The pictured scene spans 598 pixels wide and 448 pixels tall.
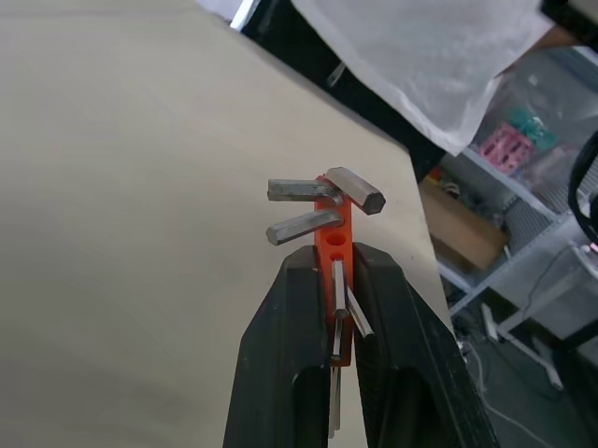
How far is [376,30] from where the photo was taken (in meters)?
0.514

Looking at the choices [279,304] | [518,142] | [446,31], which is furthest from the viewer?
[518,142]

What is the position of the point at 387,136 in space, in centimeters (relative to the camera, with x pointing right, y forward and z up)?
(14.8, 61.8, 15.2)

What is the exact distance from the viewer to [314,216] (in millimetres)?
89

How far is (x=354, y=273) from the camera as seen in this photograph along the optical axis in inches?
3.42

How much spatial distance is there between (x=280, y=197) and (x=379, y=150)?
0.474m

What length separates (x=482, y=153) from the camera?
131.9 centimetres

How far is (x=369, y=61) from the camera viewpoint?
0.531 metres

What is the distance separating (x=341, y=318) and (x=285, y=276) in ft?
0.047

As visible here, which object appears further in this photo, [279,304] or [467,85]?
[467,85]

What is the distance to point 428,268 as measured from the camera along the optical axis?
0.335 m

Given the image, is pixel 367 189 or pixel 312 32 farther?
pixel 312 32

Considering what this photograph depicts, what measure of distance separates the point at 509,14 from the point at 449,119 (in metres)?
0.148

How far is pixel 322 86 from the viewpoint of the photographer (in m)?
0.598

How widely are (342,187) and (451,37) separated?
52.8cm

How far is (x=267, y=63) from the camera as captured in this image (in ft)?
1.882

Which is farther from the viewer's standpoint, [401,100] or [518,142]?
[518,142]

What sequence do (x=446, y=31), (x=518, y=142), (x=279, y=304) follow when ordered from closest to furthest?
1. (x=279, y=304)
2. (x=446, y=31)
3. (x=518, y=142)

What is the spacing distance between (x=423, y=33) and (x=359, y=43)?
0.292 feet

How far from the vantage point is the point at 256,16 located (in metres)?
0.597

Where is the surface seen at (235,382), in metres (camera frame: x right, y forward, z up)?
(-0.011, 0.062, -0.026)

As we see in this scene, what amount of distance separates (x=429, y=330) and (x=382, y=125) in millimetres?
585

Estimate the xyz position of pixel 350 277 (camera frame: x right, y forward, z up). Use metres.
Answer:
(0.012, 0.085, -0.012)
